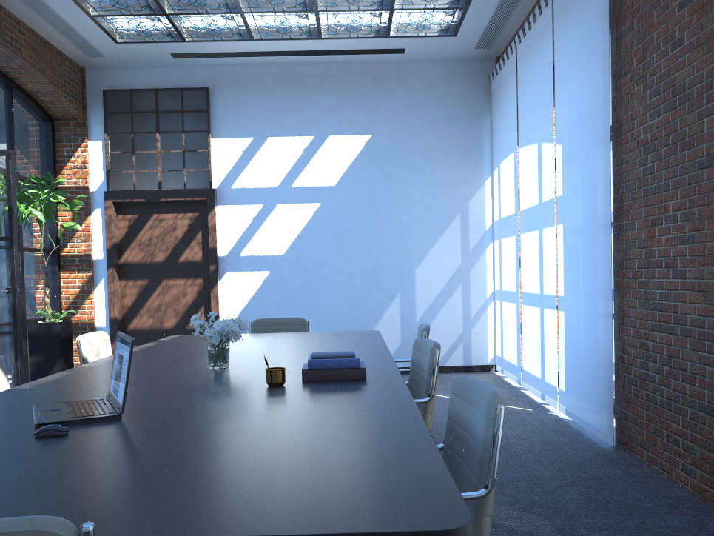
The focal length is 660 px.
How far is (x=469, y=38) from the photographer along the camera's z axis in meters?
7.74

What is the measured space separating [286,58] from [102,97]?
7.88 feet

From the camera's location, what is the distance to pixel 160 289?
847cm

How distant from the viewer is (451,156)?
333 inches

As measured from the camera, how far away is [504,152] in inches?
305

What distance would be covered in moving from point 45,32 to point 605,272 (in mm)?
6303

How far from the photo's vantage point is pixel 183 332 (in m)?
8.46

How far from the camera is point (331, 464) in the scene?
164 cm

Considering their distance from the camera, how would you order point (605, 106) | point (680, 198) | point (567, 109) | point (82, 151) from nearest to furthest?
point (680, 198) < point (605, 106) < point (567, 109) < point (82, 151)

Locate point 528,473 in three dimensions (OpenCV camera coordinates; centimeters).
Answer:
(110, 131, 412)

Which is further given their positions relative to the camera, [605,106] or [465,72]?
[465,72]

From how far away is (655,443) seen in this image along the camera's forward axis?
162 inches

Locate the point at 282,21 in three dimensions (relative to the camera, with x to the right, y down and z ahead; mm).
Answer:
(-795, -2621, 7120)

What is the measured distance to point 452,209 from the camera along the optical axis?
27.7 feet

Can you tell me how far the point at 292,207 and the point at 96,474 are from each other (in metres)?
6.95

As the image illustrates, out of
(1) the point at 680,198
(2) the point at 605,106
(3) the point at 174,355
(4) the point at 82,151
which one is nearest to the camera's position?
(1) the point at 680,198

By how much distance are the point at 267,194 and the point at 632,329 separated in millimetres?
5203

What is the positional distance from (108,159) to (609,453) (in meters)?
6.79

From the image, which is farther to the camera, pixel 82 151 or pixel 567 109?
pixel 82 151

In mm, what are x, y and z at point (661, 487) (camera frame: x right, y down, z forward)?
(1792, 1289, 3787)

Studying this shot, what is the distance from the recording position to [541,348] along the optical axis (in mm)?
6310

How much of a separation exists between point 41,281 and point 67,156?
1.63m

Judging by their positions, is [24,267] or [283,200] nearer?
[24,267]
